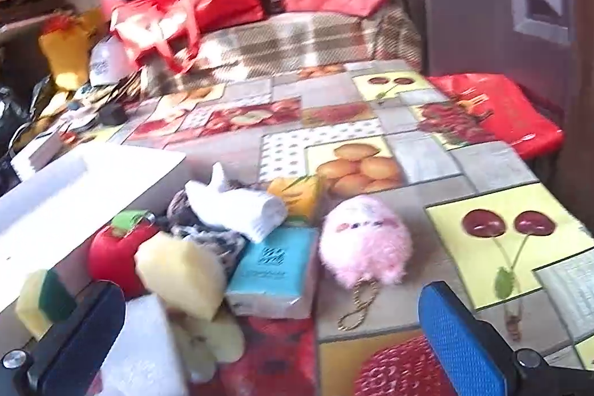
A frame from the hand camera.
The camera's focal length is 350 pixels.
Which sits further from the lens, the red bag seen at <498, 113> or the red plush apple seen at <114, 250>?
red bag
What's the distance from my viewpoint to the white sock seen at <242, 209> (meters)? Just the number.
0.250
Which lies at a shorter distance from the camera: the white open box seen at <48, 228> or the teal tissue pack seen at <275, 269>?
teal tissue pack
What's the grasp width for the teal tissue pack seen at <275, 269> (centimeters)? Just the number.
5.5
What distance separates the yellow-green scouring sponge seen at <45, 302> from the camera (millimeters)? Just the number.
196
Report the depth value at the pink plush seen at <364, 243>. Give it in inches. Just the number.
8.6
